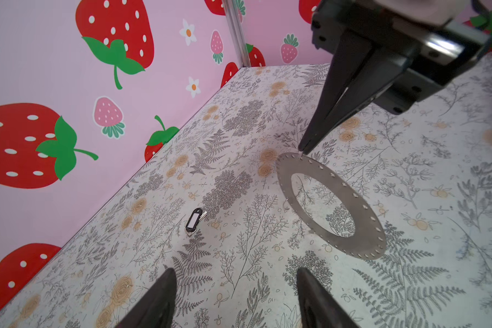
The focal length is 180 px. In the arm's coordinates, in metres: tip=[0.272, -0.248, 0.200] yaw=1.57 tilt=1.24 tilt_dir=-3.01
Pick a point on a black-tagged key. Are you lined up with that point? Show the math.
Black-tagged key: pixel (194, 219)
Spot straight below the gripper: (290, 321)
Offset right in the image ≈ -0.155 m
Offset up in the image ≈ 0.157 m
Image right, in the arm's axes = (cos(yaw), sin(yaw)) = (cos(1.57), sin(1.57)) = (0.001, 1.000)
Image up, in the arm's axes = (-sin(yaw), cos(yaw)) = (-1.000, 0.001)
Move = offset right × image right + offset up × image up = -0.155 × (0.001, 1.000) + 0.157 × (-1.000, 0.001) = (-0.157, -0.155) m
Target = tip + move = (0.272, -0.248) + (-0.157, -0.155) = (0.115, -0.403) m
Distance to move = √((-0.157)² + (-0.155)²) = 0.221 m
Lined up (within 0.02 m)? 0.221 ≥ 0.02, so no
